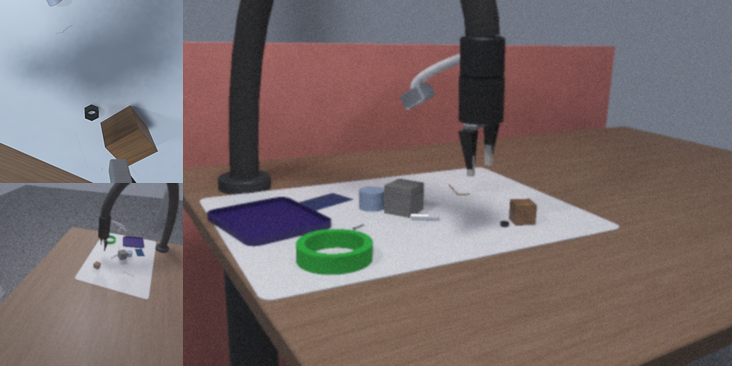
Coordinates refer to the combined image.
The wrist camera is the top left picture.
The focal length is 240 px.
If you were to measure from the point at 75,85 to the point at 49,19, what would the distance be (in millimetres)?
61

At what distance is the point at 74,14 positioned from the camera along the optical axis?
0.176 meters

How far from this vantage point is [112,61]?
0.656 feet

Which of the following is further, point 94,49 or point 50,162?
point 50,162

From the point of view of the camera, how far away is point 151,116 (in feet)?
0.775

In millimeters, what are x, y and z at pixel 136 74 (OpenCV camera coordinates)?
(38, -15, 209)

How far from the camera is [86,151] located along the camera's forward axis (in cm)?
25.6

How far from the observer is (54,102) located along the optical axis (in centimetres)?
21.7

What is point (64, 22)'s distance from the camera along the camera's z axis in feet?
0.585

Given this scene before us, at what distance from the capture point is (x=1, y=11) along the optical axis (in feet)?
0.556

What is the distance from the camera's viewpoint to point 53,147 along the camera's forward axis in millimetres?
248

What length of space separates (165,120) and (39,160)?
0.456 feet

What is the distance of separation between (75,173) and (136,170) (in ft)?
0.226

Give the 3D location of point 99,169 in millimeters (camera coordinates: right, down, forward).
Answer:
(9, 89, 274)

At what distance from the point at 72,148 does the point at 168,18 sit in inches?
6.02
